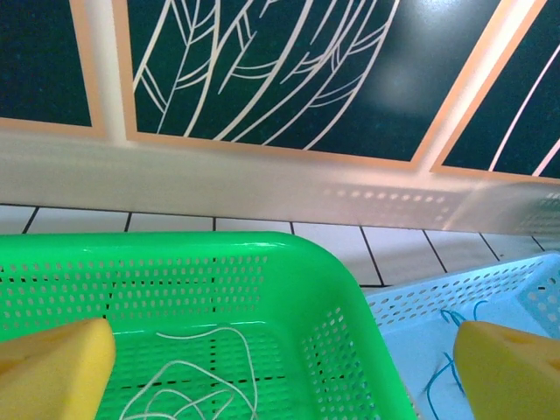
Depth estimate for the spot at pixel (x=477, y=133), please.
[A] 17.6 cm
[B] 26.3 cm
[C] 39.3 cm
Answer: C
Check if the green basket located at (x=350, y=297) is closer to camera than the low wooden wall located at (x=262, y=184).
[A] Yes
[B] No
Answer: A
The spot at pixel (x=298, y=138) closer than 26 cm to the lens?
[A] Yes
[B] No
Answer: B
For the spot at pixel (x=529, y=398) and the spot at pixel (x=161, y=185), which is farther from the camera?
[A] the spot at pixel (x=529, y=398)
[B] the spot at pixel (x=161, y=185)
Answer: B
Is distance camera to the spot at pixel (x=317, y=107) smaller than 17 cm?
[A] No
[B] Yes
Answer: A
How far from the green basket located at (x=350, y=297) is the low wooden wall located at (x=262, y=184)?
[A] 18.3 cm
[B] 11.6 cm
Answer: A
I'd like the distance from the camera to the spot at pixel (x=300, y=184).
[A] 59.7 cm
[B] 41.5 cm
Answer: B
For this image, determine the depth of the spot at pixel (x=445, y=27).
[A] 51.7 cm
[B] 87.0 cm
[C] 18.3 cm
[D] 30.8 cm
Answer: D
